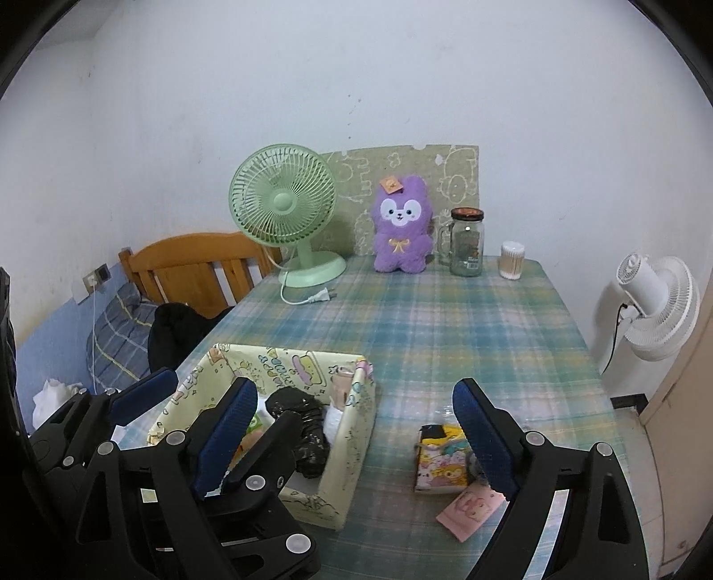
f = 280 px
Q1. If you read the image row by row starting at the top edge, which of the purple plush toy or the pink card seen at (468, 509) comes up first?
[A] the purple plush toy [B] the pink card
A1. [A] the purple plush toy

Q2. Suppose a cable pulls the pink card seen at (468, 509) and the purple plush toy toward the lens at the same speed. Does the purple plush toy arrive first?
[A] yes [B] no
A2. [B] no

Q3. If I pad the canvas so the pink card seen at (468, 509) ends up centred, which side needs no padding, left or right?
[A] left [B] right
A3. [A] left

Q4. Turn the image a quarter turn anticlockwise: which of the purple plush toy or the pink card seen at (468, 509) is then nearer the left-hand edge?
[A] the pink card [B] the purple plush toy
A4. [B] the purple plush toy

